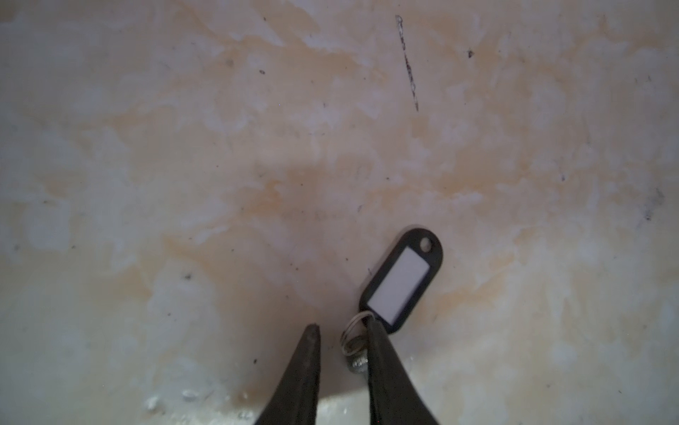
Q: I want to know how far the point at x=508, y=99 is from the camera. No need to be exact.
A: around 121 millimeters
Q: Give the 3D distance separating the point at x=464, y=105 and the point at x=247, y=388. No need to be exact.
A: around 151 millimeters
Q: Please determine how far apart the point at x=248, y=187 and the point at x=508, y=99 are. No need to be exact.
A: around 132 millimeters
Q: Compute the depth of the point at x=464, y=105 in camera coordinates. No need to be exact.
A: around 116 millimeters
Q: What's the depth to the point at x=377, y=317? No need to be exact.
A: around 103 millimeters
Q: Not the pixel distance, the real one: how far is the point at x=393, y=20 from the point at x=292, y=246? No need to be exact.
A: around 107 millimeters
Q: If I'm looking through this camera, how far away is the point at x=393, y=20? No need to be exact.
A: around 111 millimeters
